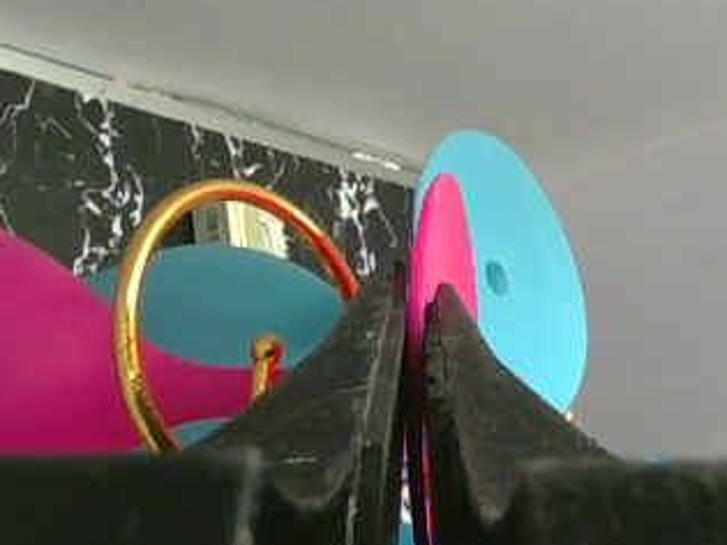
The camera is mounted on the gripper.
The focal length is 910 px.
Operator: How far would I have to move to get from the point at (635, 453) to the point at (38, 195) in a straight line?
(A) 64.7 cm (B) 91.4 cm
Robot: (A)
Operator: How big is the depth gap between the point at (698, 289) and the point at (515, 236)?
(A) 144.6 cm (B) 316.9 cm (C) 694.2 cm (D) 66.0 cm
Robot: (D)
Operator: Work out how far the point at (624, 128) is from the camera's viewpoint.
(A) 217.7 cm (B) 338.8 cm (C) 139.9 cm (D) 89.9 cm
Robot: (D)
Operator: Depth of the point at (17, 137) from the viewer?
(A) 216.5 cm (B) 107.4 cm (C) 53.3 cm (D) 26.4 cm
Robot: (C)
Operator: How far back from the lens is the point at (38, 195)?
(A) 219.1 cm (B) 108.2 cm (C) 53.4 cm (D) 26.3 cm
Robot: (C)
